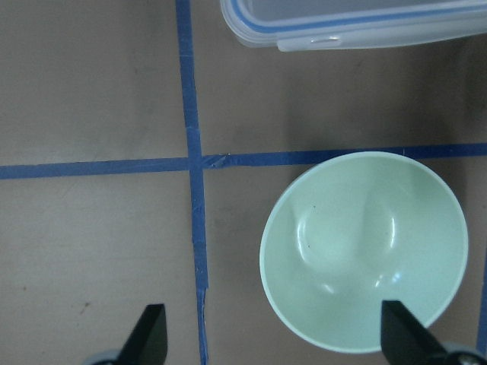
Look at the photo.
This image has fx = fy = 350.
To line the gripper up with the green bowl seen at (367, 230), it should move 3 inches right and 0 inches up.
In this image, the depth of the green bowl seen at (367, 230) is roughly 11 inches.
